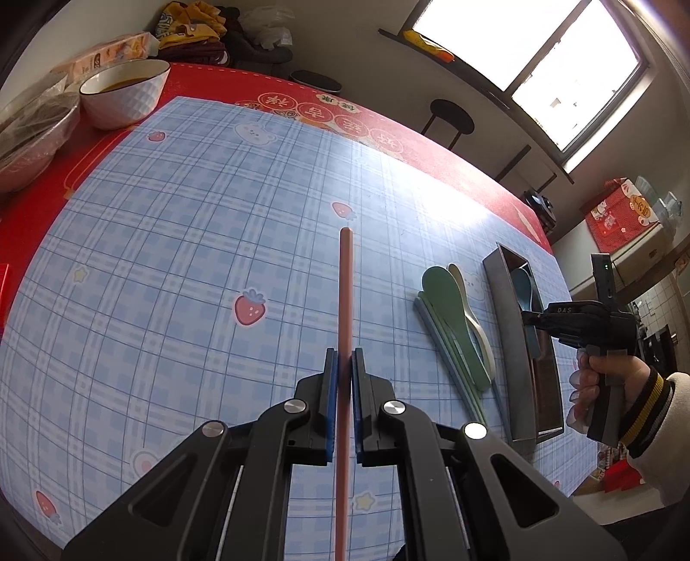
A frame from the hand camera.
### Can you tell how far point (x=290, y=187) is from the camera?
27.8 centimetres.

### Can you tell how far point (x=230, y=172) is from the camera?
25.5 centimetres.

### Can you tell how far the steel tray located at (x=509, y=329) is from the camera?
29.1 centimetres.

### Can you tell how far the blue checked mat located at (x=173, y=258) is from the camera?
18.6 centimetres.

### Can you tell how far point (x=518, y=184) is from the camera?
135.1 centimetres.

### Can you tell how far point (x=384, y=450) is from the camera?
6.5 centimetres.

